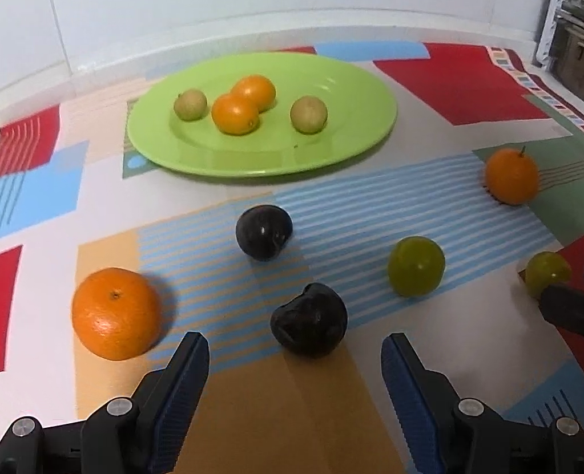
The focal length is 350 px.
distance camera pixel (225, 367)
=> 14.2 cm
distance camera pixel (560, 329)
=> 14.5 cm
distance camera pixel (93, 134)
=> 28.1 cm
